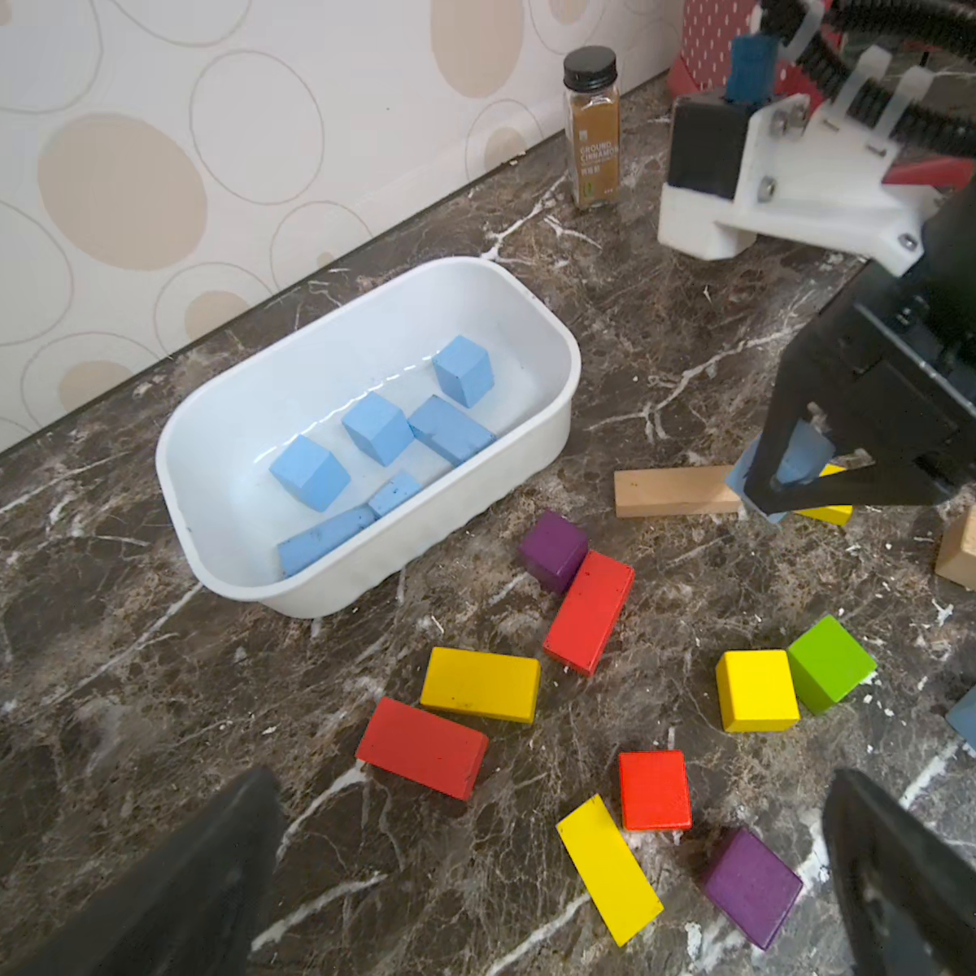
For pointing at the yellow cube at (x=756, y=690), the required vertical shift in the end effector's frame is down.
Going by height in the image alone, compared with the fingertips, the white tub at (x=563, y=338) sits higher.
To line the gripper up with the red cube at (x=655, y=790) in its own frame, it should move 46 millimeters right and 135 millimeters down.
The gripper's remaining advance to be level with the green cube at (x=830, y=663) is 136 millimeters.
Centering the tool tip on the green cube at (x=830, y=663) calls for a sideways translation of 134 millimeters right.
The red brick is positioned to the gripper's right.
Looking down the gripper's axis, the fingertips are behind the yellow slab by 82 millimeters.
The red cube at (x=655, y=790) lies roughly 172 millimeters from the fingertips.
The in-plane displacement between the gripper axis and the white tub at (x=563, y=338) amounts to 6 millimeters right and 11 millimeters up.
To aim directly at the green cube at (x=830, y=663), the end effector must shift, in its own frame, down.
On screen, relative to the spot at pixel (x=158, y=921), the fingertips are higher.
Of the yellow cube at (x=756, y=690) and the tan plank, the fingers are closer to the yellow cube.
